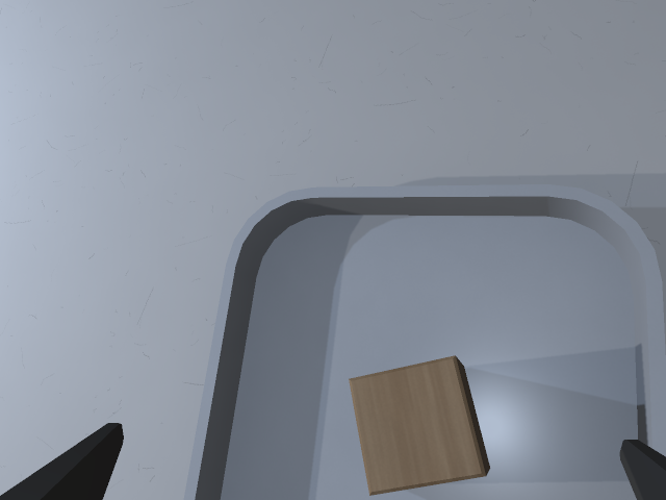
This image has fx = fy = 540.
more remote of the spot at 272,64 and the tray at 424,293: The spot at 272,64.
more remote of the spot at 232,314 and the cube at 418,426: The spot at 232,314.
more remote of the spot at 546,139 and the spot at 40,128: The spot at 40,128.
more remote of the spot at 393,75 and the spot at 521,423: The spot at 393,75.
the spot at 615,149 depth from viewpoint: 25 centimeters.
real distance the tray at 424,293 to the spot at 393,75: 12 centimeters.
